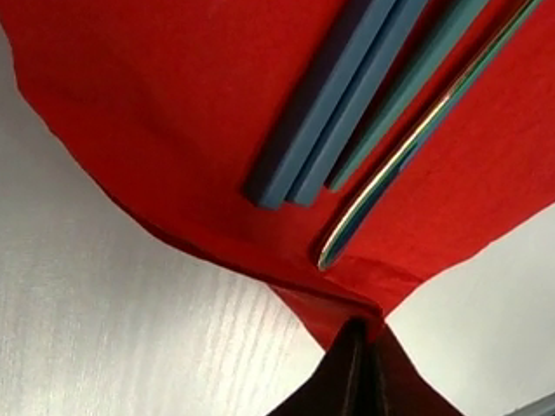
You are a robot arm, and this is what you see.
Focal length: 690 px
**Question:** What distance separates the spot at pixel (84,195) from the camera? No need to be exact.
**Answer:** around 12 cm

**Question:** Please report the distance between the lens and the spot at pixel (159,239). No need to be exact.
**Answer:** around 14 cm

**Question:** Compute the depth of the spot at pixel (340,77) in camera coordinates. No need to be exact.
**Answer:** around 13 cm

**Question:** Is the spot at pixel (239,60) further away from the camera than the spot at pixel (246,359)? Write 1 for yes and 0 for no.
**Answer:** 0

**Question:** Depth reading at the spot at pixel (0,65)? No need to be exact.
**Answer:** around 11 cm

